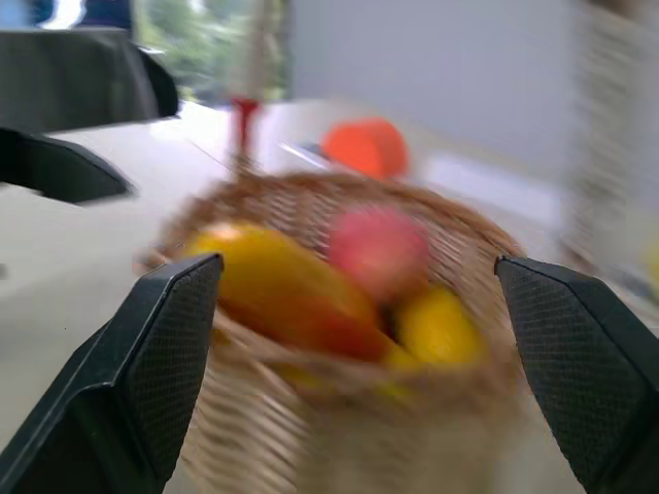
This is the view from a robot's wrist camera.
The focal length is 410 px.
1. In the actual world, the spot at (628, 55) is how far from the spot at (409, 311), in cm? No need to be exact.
Roughly 17 cm
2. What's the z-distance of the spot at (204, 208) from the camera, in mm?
Roughly 226 mm
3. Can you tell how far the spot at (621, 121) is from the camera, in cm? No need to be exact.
Roughly 11 cm
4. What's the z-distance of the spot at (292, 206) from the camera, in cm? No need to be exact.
Roughly 28 cm
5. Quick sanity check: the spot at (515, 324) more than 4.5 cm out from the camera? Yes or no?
Yes
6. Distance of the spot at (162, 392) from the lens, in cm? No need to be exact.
Roughly 7 cm
